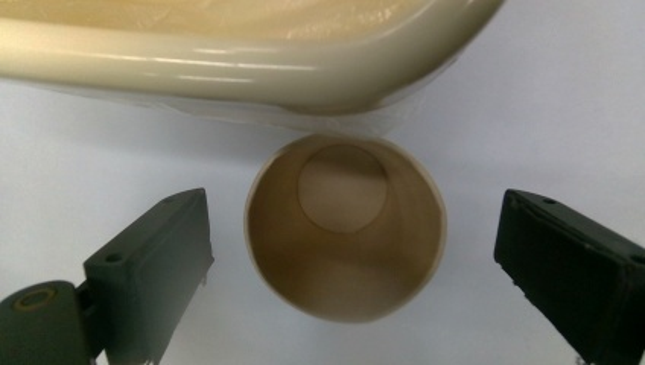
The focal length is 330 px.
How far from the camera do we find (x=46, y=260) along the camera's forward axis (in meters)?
0.217

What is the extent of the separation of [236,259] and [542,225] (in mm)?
175

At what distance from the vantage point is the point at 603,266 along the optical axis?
0.209 ft

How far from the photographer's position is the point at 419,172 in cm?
11.8

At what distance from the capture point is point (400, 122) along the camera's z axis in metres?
0.191

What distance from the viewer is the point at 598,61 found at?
0.180 m

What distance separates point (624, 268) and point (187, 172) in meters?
0.199

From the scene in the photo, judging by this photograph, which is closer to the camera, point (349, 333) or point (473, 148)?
point (473, 148)

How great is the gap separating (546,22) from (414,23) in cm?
18.8

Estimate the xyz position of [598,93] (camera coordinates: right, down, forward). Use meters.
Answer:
(0.154, -0.049, 0.183)

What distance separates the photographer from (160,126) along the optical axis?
199 mm

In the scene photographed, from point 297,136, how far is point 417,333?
0.148 m

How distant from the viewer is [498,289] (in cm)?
20.5

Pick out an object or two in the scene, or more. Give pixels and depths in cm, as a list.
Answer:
- cup [346, 228]: 20.0 cm

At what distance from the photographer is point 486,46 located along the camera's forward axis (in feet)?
0.598

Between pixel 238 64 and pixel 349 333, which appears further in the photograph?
pixel 349 333

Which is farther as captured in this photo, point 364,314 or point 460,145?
point 460,145

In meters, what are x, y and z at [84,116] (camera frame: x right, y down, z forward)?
(-0.145, -0.040, 0.200)
